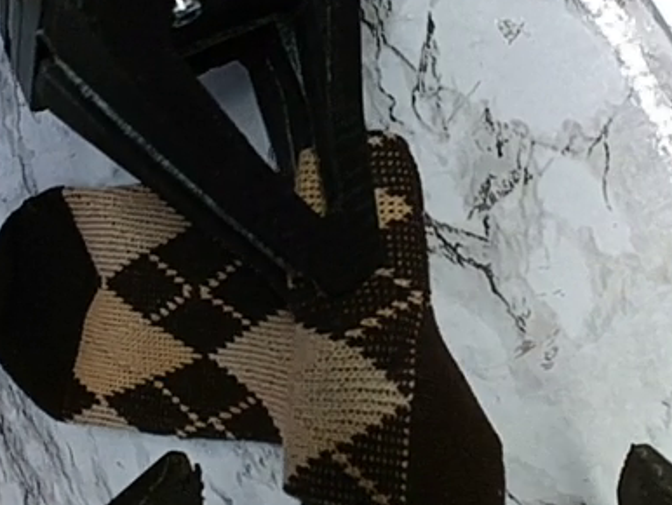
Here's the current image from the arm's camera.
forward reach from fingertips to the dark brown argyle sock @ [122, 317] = 0.06 m
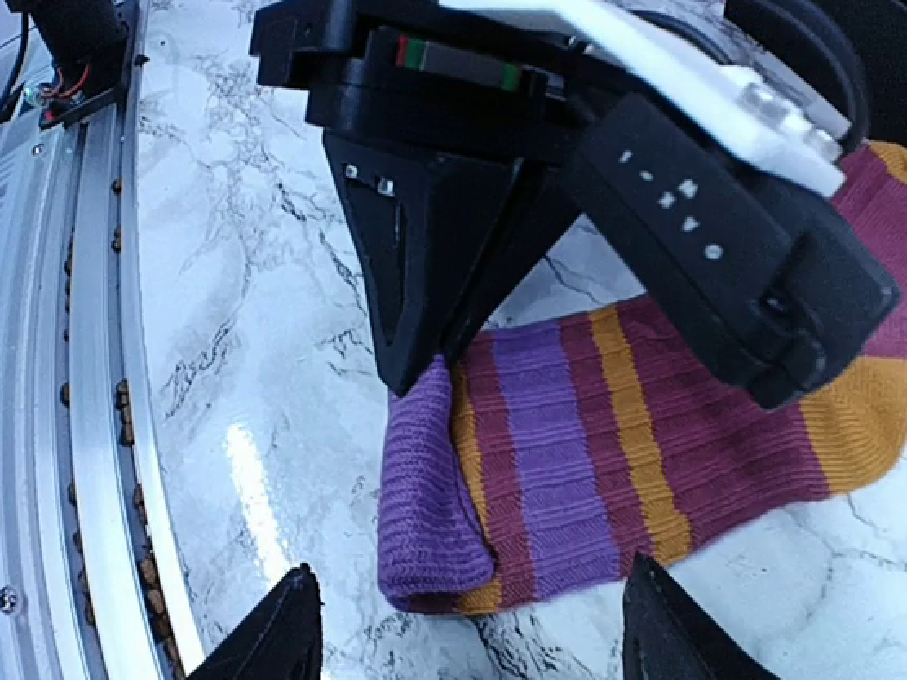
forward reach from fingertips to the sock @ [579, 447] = 0.06 m
